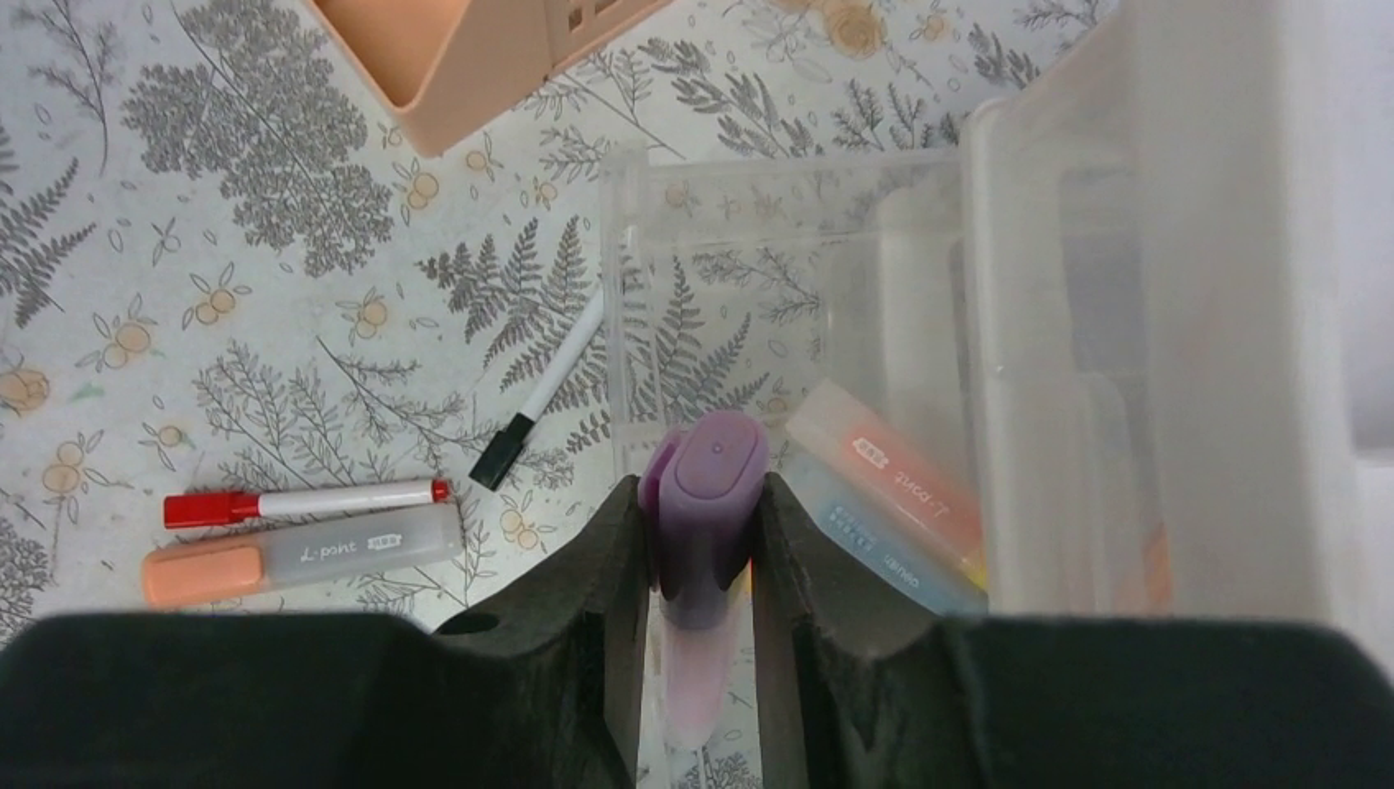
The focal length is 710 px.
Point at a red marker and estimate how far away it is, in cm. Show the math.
Location: (224, 508)
Edges: (166, 512), (449, 493)
Apparent size = sqrt((449 - 166)^2 + (512 - 493)^2) = 284 px
Actual size: about 10.6 cm
Depth = focal length * actual size / apparent size = 710 * 10.6 / 284 = 26.5 cm
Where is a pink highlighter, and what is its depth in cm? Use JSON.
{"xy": [704, 477], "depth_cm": 12.0}
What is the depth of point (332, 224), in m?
0.301
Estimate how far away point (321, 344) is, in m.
0.297
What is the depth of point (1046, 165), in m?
0.184
